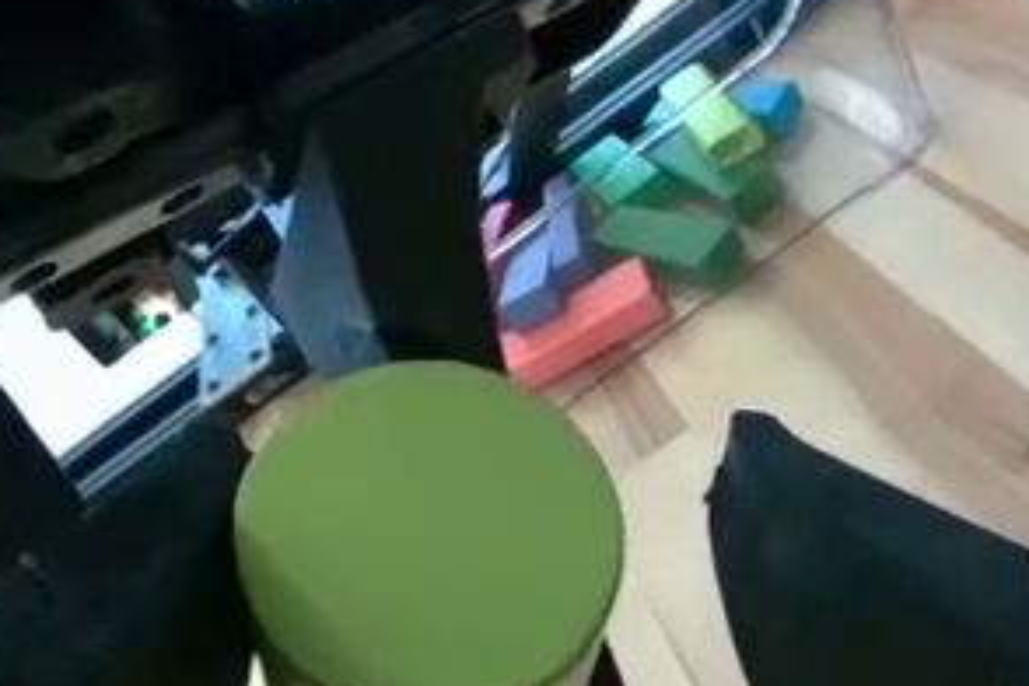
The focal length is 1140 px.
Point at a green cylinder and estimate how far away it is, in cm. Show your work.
Location: (425, 502)
Edge pixels: (266, 666), (616, 581)
Apparent span = √((616 − 266)² + (666 − 581)²) = 360 px
Actual span ≈ 2.6 cm
Distance from the camera = focal length × actual span / apparent span = 1140 × 2.6 / 360 = 8.2 cm
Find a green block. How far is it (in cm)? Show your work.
Location: (684, 239)
Edge pixels: (596, 229), (743, 258)
Apparent span = √((743 − 596)² + (258 − 229)²) = 150 px
Actual span ≈ 6.7 cm
Distance from the camera = focal length × actual span / apparent span = 1140 × 6.7 / 150 = 50.9 cm
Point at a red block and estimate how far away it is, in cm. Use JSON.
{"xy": [621, 309], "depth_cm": 46.8}
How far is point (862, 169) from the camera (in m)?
0.460
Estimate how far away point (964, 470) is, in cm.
33.4
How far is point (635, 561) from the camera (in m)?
0.387
